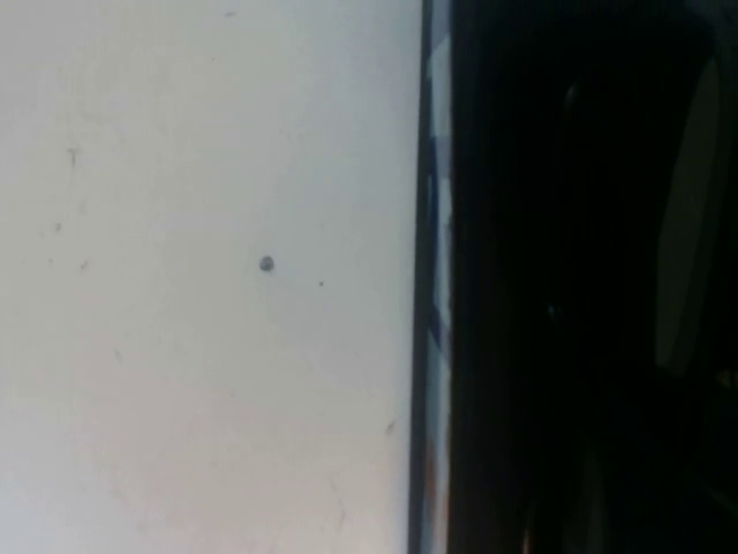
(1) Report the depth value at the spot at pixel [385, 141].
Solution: 14.6 centimetres.
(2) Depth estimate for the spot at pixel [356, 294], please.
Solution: 15.3 centimetres.
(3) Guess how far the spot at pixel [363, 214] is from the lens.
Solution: 15.0 centimetres.
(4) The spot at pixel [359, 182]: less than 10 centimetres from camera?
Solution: No.
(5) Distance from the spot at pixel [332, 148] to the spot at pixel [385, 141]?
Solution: 1.2 centimetres.
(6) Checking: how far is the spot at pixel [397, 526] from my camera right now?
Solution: 16.1 centimetres.
